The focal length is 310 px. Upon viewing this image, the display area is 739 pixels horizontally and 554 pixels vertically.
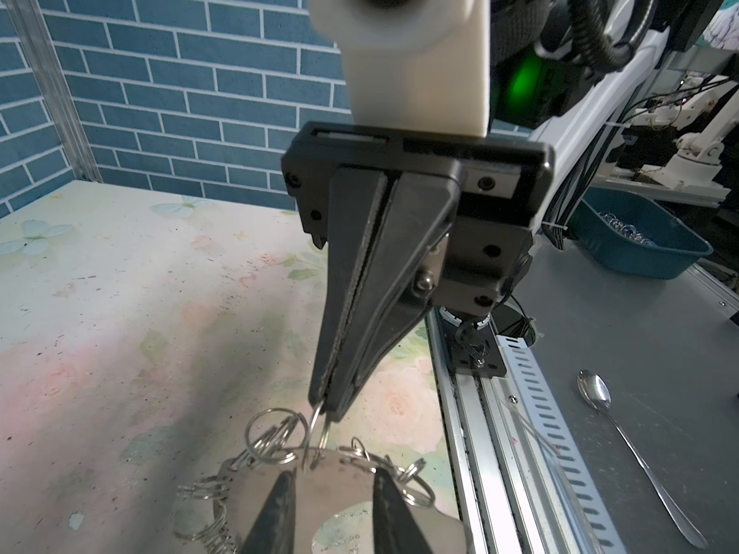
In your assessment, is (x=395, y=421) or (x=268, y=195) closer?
(x=395, y=421)

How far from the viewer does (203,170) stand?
0.658 meters

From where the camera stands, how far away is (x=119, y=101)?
0.582 meters

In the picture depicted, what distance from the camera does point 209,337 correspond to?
0.357 meters

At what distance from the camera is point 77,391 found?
274 millimetres

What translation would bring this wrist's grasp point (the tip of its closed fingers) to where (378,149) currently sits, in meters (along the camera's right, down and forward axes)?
(0.015, -0.103, 0.035)

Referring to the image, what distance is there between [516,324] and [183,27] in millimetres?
706

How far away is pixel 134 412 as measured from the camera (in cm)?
27.0

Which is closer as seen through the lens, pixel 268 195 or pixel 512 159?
pixel 512 159

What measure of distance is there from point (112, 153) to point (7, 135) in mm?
163

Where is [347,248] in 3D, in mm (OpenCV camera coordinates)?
(-9, -9, 109)

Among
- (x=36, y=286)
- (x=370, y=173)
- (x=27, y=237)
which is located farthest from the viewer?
(x=27, y=237)

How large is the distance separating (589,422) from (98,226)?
2.489ft

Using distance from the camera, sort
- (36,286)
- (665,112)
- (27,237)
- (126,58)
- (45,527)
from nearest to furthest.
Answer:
(45,527) → (36,286) → (27,237) → (126,58) → (665,112)

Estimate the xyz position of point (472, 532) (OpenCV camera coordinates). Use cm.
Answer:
(8.7, 20.4, 26.2)

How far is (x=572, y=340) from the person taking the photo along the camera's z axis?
1.567 feet

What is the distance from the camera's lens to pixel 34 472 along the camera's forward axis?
21.6 cm

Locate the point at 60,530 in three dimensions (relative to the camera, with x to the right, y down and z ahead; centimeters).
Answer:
(-23.5, 17.9, 19.4)

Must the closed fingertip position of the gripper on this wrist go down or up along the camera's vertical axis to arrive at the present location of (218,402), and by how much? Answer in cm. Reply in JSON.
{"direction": "down", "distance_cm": 6.3}

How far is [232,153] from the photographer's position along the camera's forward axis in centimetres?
64.0

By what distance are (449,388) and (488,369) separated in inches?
2.26

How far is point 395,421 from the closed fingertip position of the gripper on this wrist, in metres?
0.254

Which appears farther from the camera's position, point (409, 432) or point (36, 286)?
point (36, 286)

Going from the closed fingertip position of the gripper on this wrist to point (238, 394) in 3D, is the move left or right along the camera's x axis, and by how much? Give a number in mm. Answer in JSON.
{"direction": "left", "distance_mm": 128}

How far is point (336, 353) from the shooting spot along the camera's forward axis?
0.101 metres

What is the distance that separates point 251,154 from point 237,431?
538mm

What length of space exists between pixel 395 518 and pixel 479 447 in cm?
29.9
